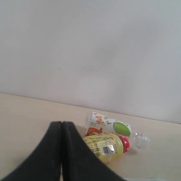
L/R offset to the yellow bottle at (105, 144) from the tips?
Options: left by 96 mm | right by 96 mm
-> right by 96 mm
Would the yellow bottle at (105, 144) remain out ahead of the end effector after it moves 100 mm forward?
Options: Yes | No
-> Yes
